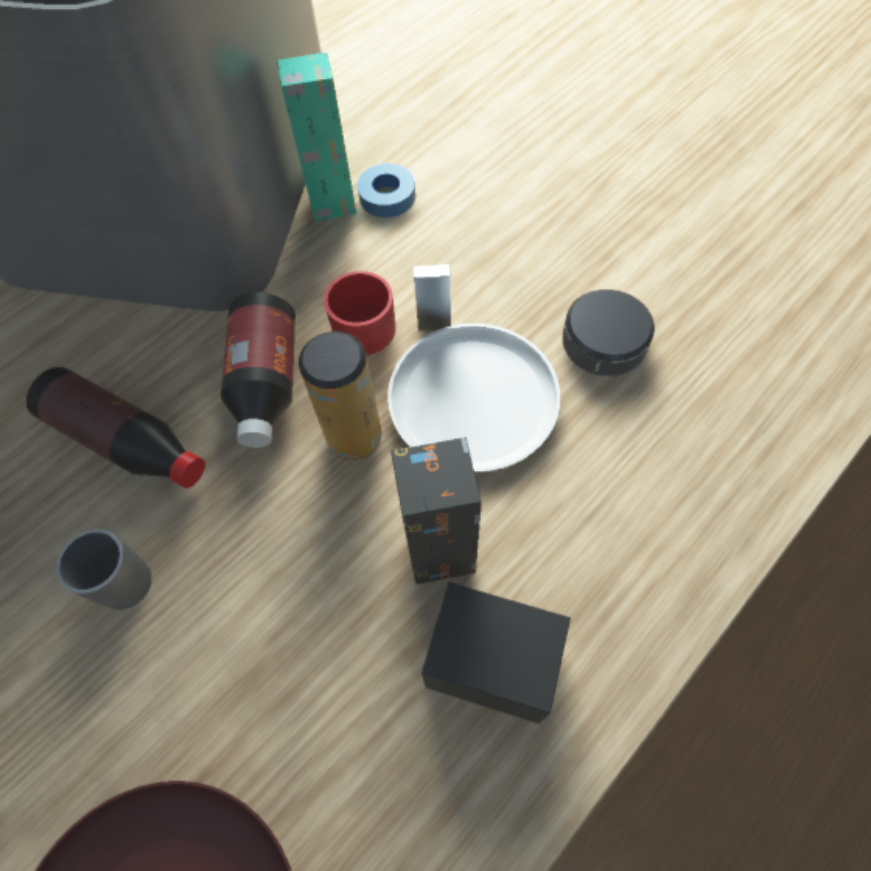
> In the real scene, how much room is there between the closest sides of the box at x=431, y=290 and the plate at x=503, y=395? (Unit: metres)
about 0.007 metres
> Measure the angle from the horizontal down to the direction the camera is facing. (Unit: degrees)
about 62°
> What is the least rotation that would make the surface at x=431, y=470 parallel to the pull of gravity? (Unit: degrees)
about 90°
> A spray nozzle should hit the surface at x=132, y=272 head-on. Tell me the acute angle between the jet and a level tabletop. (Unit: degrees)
about 0°
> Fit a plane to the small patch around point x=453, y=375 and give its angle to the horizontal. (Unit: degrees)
about 0°
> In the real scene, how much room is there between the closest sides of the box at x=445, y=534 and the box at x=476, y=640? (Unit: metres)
about 0.023 metres
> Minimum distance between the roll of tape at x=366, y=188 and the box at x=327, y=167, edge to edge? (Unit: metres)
about 0.006 metres
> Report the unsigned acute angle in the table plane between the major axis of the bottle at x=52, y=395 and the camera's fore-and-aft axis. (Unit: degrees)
about 57°
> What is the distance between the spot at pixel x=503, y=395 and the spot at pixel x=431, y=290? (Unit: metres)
about 0.121 metres
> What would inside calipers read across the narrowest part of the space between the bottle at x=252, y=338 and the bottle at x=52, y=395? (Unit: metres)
about 0.033 metres
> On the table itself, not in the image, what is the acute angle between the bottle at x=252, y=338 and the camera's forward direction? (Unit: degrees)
about 1°
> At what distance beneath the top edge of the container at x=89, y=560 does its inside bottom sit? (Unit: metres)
about 0.062 metres
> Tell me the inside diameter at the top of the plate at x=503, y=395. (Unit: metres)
about 0.157 metres
